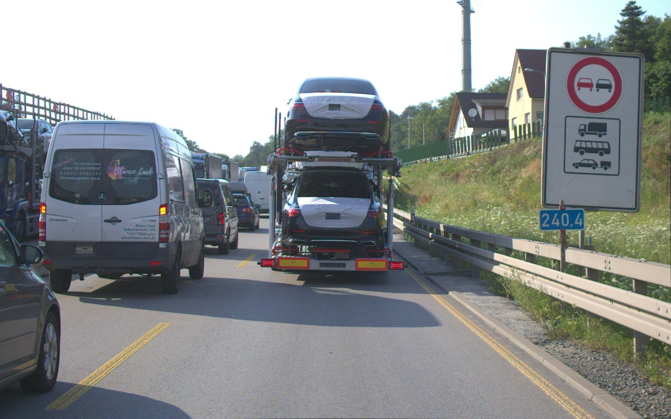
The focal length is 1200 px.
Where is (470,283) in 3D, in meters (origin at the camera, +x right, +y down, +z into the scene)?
(2.45, 1.38, 21.35)

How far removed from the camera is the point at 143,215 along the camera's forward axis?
1717cm

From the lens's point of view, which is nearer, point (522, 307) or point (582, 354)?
point (582, 354)

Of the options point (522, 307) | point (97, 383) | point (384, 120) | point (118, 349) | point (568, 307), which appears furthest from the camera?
point (384, 120)

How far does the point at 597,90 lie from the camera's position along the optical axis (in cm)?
1506

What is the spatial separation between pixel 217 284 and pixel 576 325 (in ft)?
29.8

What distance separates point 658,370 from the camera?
1008cm

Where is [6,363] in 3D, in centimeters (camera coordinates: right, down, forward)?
(-214, 103, 782)

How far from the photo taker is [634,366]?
1097 centimetres

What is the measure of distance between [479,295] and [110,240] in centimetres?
574

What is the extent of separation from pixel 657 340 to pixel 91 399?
14.4ft

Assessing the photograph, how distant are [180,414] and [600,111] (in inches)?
332

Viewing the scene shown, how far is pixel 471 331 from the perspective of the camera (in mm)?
13860

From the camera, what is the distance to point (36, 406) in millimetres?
8551

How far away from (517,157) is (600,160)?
6257cm

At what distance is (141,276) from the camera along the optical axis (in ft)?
59.5

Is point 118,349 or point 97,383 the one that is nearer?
point 97,383

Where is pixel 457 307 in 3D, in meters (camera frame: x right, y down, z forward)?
(1.76, 1.43, 16.96)

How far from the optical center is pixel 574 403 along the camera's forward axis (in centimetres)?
891

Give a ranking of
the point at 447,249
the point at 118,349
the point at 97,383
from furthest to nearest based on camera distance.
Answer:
the point at 447,249 > the point at 118,349 > the point at 97,383

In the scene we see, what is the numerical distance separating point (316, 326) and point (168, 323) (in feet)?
5.82

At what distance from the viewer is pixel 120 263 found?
17.2 m
